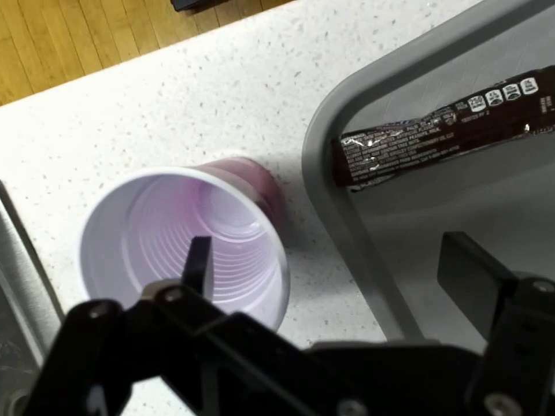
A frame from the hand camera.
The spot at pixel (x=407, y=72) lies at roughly 24.4 centimeters from the camera.
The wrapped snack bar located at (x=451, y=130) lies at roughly 24.0 centimeters from the camera.
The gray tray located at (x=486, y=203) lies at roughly 26.3 centimeters from the camera.
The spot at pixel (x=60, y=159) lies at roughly 28.4 centimeters from the camera.
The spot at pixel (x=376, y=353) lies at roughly 9.7 centimeters from the camera.
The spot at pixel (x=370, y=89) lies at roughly 24.7 centimeters from the camera.
